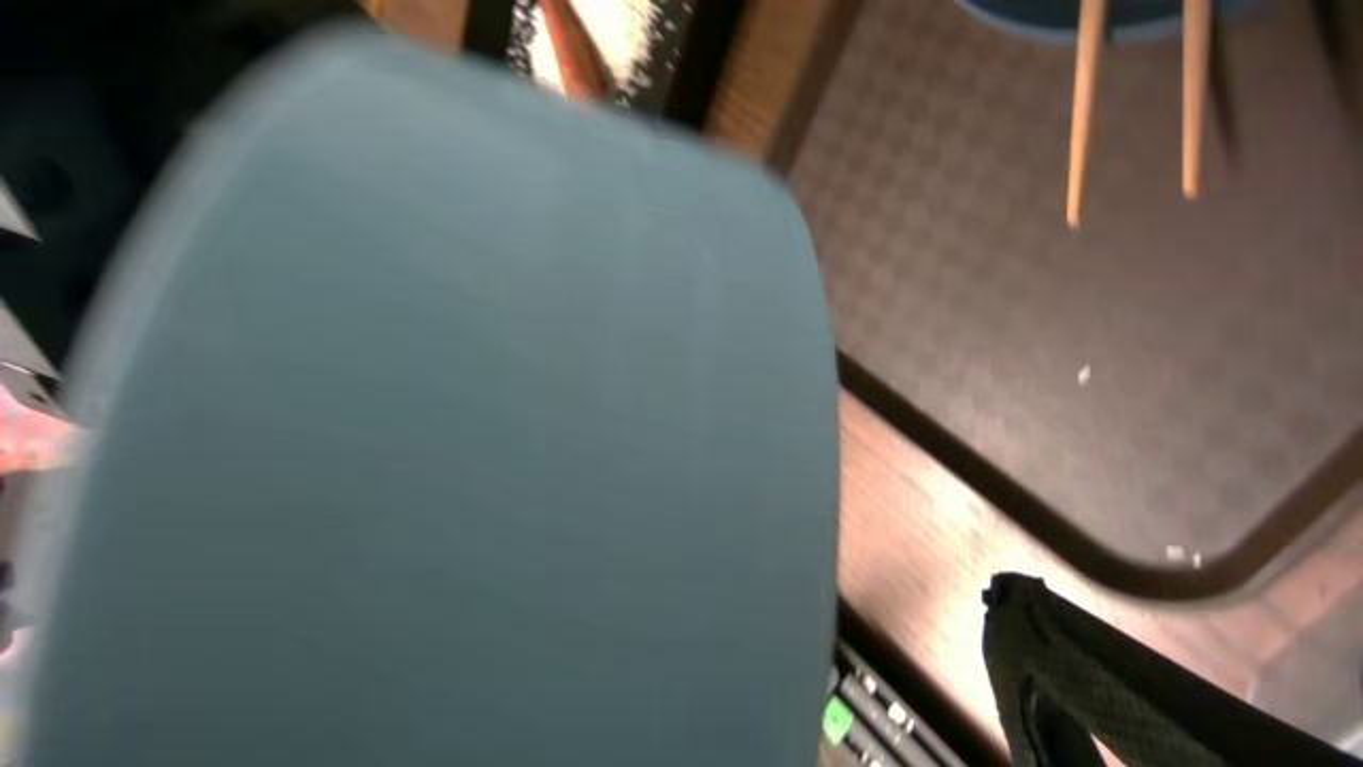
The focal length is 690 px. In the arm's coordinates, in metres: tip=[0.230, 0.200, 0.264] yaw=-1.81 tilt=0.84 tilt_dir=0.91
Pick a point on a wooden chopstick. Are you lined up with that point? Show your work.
Wooden chopstick: at (1091, 39)
Spot straight below the gripper: (1148, 412)
Offset right in the image ≈ -0.014 m
Offset up in the image ≈ 0.136 m
Image right, in the arm's axes = (cos(yaw), sin(yaw)) = (cos(-1.81), sin(-1.81)) = (-0.237, -0.972)
Image up, in the arm's axes = (-sin(yaw), cos(yaw)) = (0.972, -0.237)
Move = offset right × image right + offset up × image up = -0.014 × (-0.237, -0.972) + 0.136 × (0.972, -0.237) = (0.136, -0.019) m
New position = tip + move = (0.230, 0.200) + (0.136, -0.019) = (0.366, 0.181) m
Length of the move = √(0.136² + (-0.019)²) = 0.137 m
Lined up (within 0.02 m)? 0.137 ≥ 0.02, so no
